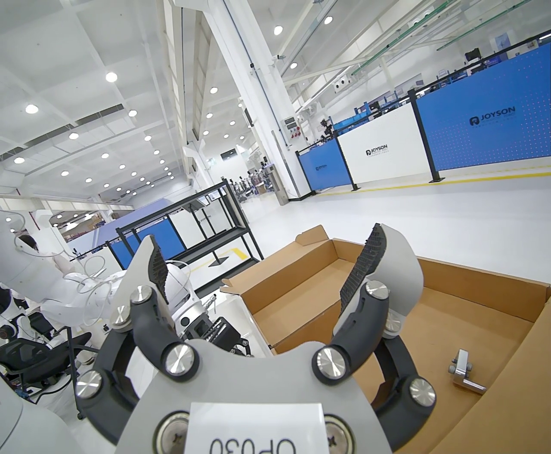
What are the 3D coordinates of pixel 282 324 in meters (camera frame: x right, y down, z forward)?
(0.036, 0.225, 0.464)

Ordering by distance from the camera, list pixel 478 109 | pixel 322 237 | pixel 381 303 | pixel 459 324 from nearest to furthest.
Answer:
1. pixel 381 303
2. pixel 459 324
3. pixel 322 237
4. pixel 478 109

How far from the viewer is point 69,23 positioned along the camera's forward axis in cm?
231.2

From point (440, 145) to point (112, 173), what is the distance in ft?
23.549

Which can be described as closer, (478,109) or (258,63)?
(478,109)

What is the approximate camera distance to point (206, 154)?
5.858m

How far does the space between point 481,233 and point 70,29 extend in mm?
4920

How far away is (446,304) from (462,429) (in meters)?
0.229

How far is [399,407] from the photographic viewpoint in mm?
62

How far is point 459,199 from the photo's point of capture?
1.939m

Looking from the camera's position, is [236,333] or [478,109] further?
[478,109]

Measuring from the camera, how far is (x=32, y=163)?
389.4cm

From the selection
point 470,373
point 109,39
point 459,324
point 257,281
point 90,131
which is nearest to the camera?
point 470,373

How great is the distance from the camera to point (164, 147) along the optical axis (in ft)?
19.842

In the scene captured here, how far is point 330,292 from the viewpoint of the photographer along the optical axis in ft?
1.625

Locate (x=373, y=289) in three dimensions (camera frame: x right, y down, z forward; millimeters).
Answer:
(42, 26, 80)

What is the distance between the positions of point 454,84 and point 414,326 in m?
3.131

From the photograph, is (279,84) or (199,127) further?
(199,127)

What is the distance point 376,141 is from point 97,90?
4.812 metres

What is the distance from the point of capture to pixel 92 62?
2.998 metres

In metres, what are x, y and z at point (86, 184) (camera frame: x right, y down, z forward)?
(-4.848, -1.082, 5.560)

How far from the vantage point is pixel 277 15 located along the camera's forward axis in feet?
12.287

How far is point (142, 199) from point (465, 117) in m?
6.740
